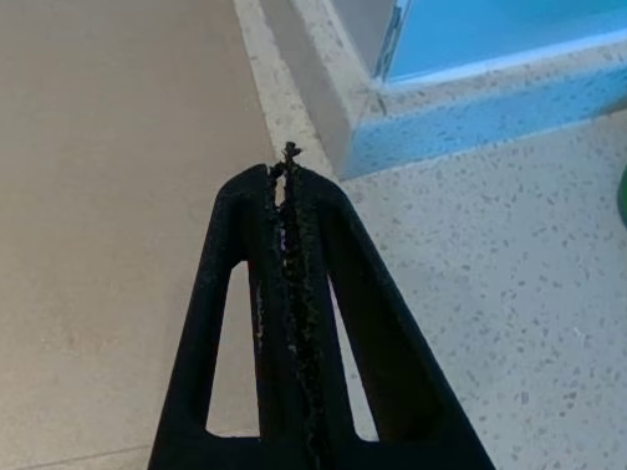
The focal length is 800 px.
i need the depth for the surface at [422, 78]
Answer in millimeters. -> about 345mm
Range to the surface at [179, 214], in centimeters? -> about 34.7cm
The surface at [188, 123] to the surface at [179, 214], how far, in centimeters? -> about 4.8cm
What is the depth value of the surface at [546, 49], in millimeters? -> about 361mm
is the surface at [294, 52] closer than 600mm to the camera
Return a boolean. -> true
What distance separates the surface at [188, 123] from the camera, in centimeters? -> about 36.8cm
